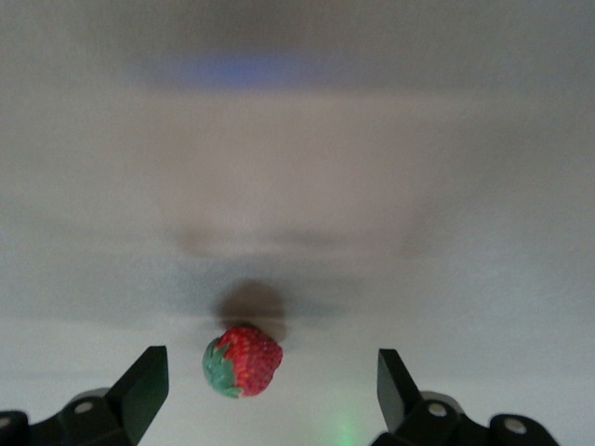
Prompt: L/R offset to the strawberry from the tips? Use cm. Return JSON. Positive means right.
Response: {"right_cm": -1.6}

